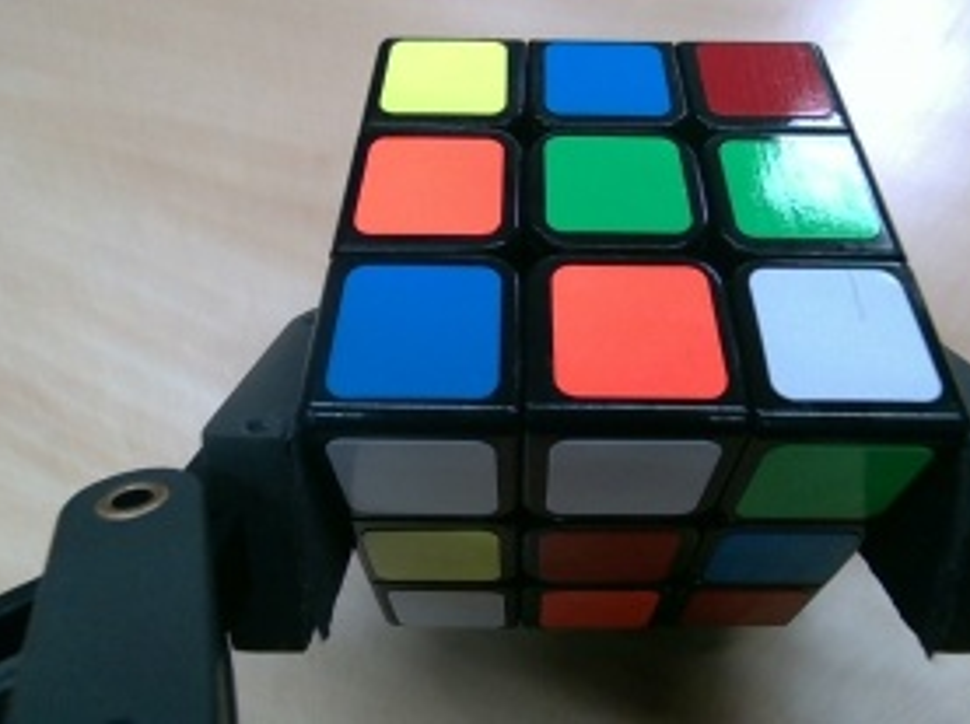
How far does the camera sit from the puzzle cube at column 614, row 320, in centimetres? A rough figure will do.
Roughly 7 centimetres.
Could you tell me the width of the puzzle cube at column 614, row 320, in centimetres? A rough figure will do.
Roughly 6 centimetres.
